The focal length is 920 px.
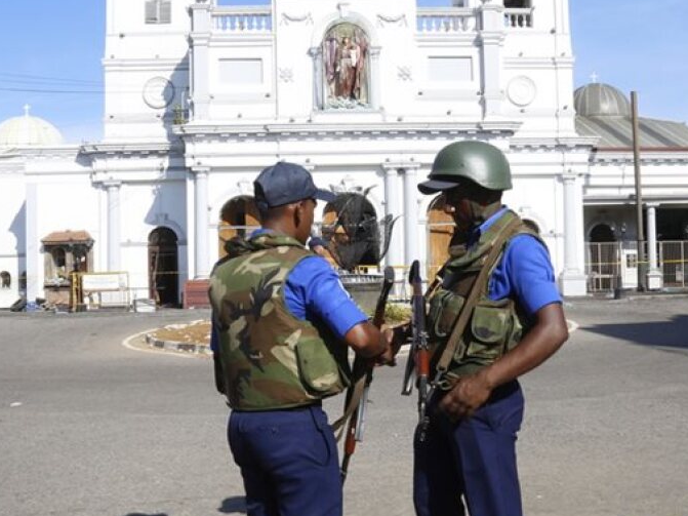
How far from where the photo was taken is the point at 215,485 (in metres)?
5.83

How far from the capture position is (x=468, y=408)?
124 inches

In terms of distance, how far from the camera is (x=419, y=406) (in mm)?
3395

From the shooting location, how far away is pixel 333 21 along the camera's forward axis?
33.8 metres

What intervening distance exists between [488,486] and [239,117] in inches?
1229

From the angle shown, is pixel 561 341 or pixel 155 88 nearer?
pixel 561 341

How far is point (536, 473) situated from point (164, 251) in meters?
30.1

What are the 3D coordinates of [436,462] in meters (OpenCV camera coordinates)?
(0.34, 0.75, 3.42)

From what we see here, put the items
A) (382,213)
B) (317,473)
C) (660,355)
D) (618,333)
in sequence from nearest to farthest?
(317,473)
(660,355)
(618,333)
(382,213)

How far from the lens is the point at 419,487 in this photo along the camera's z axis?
3475 mm

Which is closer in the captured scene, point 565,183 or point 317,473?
point 317,473

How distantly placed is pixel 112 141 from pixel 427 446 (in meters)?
33.4

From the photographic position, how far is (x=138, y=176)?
114 ft

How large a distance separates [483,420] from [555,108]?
35.5 metres

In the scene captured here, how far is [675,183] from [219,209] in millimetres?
22586

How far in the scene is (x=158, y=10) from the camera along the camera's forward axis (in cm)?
3639

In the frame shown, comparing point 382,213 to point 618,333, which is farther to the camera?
point 382,213

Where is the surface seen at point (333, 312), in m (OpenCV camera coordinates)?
(-0.03, 0.18, 3.05)

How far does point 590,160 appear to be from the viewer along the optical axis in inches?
1530

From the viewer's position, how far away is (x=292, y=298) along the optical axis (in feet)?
10.2

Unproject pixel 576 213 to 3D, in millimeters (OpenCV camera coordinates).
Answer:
(8982, -1704, 35944)

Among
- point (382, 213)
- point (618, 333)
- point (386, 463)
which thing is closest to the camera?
point (386, 463)

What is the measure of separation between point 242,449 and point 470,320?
916 millimetres
